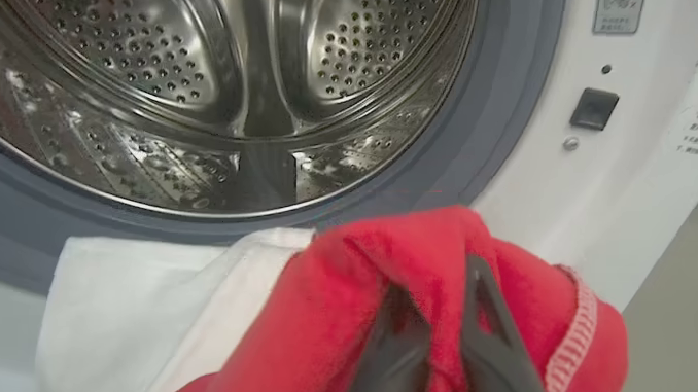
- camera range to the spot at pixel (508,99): 25.2 cm
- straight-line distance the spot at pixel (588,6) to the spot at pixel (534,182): 10.0 cm
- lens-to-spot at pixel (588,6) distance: 22.4 cm
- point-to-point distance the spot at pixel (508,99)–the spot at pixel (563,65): 3.2 cm
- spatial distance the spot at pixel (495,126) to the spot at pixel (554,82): 3.7 cm
